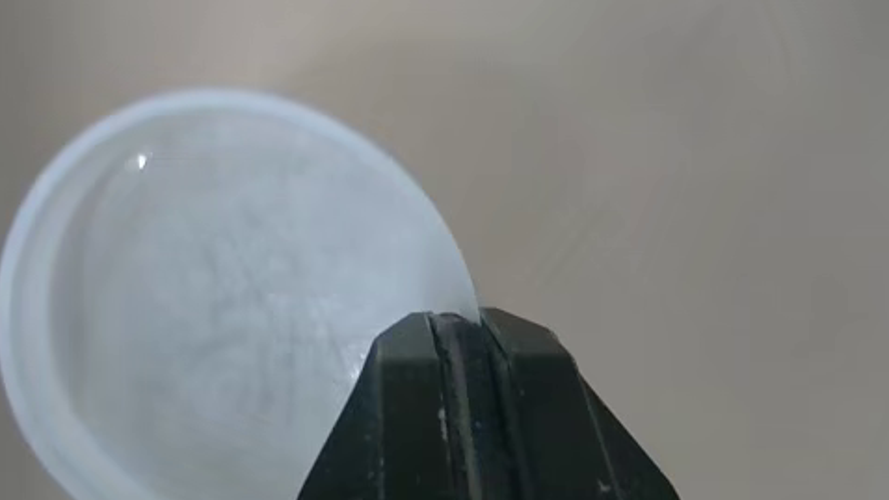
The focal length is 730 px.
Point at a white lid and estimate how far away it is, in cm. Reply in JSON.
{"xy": [209, 259], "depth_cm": 11.1}
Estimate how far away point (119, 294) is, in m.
0.11
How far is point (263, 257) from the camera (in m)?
0.11
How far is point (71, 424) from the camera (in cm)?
10.7
